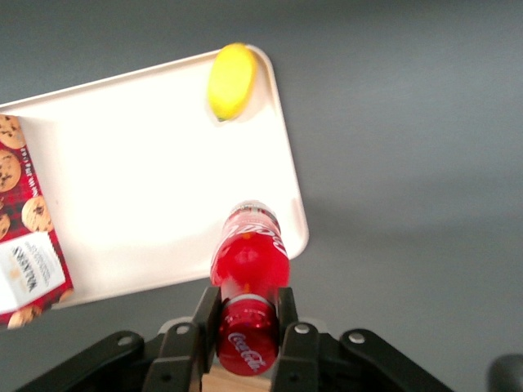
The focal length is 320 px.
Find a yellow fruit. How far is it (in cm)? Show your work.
Pixel: (231, 80)
Endpoints: (223, 120), (239, 43)
Size in the image = √((239 − 223)² + (120 − 43)²) = 79 px
Physical size ≈ 8.1 cm
Depth = focal length × physical size ÷ size in the image = 320 × 8.1 ÷ 79 = 32.8 cm
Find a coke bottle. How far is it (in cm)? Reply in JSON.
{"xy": [249, 265], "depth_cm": 16.6}
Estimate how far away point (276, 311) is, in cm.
13.6
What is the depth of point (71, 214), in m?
0.39
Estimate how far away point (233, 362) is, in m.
0.13
